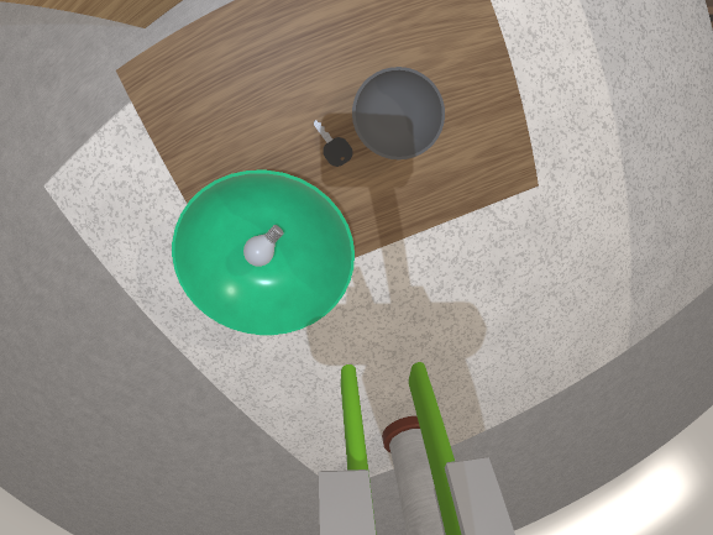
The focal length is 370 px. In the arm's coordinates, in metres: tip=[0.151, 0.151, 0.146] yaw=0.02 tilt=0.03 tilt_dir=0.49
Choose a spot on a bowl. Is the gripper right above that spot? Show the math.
Bowl: pixel (295, 265)
Going straight down, the gripper lands at: (341, 217)
Offset right in the image ≈ -0.043 m
Offset up in the image ≈ -0.073 m
Image right, in the arm's axes = (cos(yaw), sin(yaw)) = (cos(0.02), sin(0.02)) = (1.000, 0.020)
Image up, in the arm's axes = (-sin(yaw), cos(yaw)) = (-0.020, 1.000)
Move = offset right × image right + offset up × image up = -0.043 × (1.000, 0.020) + (-0.073) × (-0.020, 1.000) = (-0.042, -0.074) m
Goal = tip + move = (0.151, 0.151) + (-0.042, -0.074) = (0.109, 0.077) m
Length of the move = √((-0.042)² + (-0.074)²) = 0.085 m
Lined up (within 0.02 m)? 0.085 ≥ 0.02, so no
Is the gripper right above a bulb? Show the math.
Bulb: pixel (262, 247)
Going straight down, the gripper lands at: (341, 217)
Offset right in the image ≈ -0.076 m
Offset up in the image ≈ -0.039 m
Image right, in the arm's axes = (cos(yaw), sin(yaw)) = (cos(0.02), sin(0.02)) = (1.000, 0.020)
Image up, in the arm's axes = (-sin(yaw), cos(yaw)) = (-0.020, 1.000)
Move = offset right × image right + offset up × image up = -0.076 × (1.000, 0.020) + (-0.039) × (-0.020, 1.000) = (-0.075, -0.041) m
Goal = tip + move = (0.151, 0.151) + (-0.075, -0.041) = (0.076, 0.110) m
Length of the move = √((-0.075)² + (-0.041)²) = 0.085 m
Lined up (within 0.02 m)? 0.085 ≥ 0.02, so no
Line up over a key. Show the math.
Key: pixel (334, 147)
Going straight down, the gripper lands at: (341, 217)
Offset right in the image ≈ -0.005 m
Offset up in the image ≈ 0.055 m
Image right, in the arm's axes = (cos(yaw), sin(yaw)) = (cos(0.02), sin(0.02)) = (1.000, 0.020)
Image up, in the arm's axes = (-sin(yaw), cos(yaw)) = (-0.020, 1.000)
Move = offset right × image right + offset up × image up = -0.005 × (1.000, 0.020) + 0.055 × (-0.020, 1.000) = (-0.006, 0.055) m
Goal = tip + move = (0.151, 0.151) + (-0.006, 0.055) = (0.145, 0.206) m
Length of the move = √((-0.006)² + 0.055²) = 0.055 m
Lined up before the move (within 0.02 m)? 0.055 ≥ 0.02, so no
